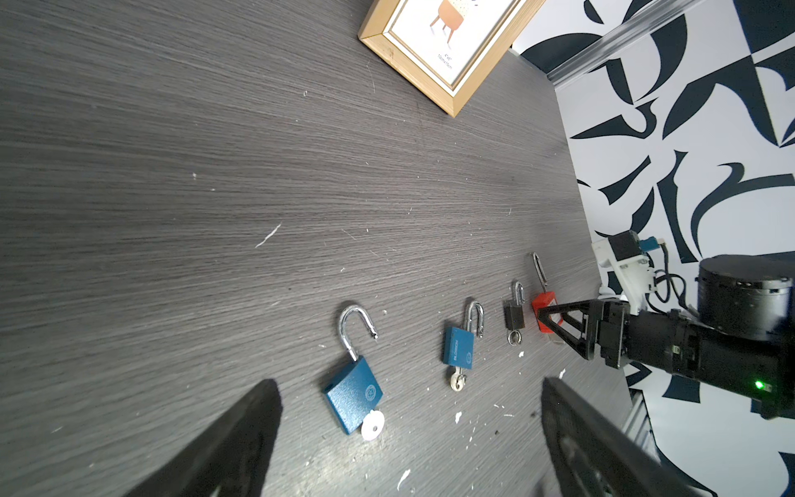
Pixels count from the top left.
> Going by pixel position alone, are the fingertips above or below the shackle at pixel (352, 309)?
below
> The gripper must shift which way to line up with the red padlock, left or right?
right
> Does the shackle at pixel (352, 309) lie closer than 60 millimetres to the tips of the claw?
no
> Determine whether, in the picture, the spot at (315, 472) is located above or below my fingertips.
below
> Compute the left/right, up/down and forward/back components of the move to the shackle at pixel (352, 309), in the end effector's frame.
left: 43 millimetres / down: 63 millimetres / forward: 118 millimetres
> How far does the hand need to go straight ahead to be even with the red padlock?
about 265 millimetres
